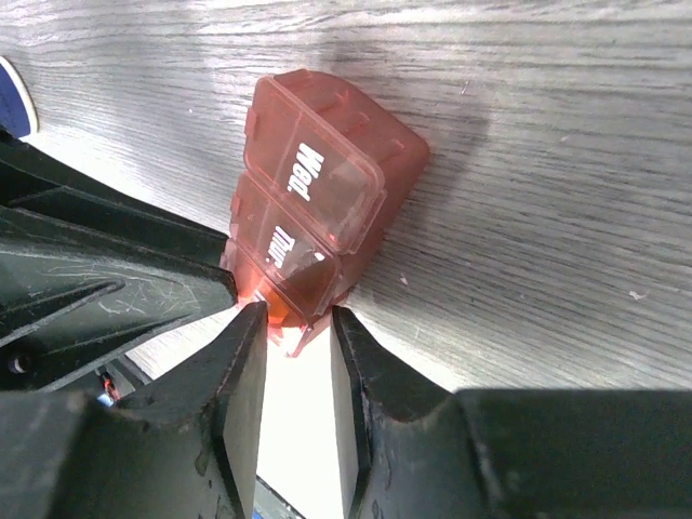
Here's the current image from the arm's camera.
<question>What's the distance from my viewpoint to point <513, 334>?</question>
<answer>around 12.0 cm</answer>
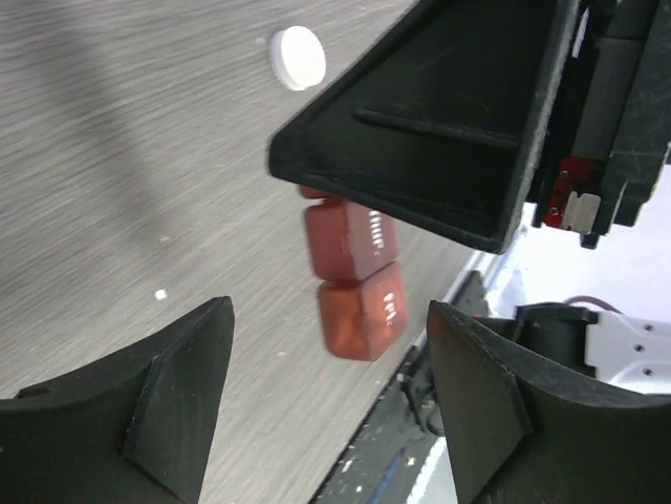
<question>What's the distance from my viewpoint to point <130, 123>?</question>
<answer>around 22.5 cm</answer>
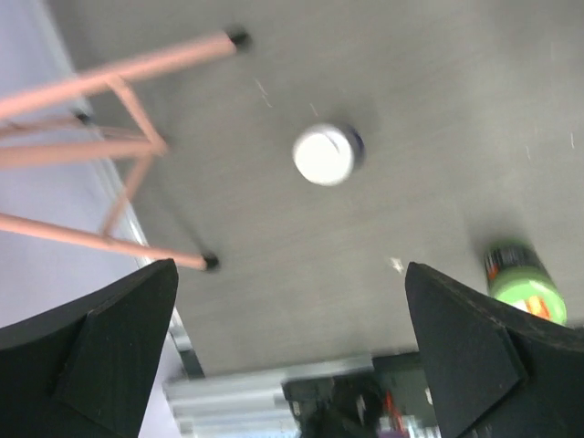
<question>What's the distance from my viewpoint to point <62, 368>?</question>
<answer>around 7.7 cm</answer>
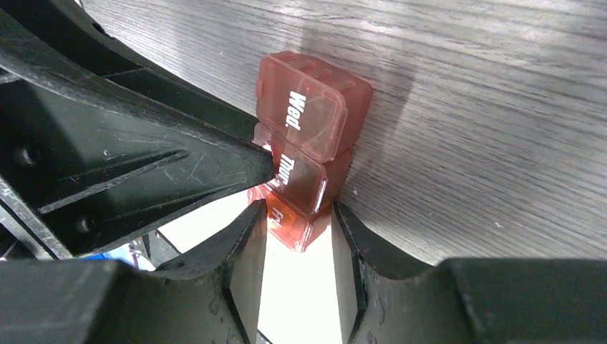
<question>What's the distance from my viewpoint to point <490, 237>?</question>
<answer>around 10.1 cm</answer>
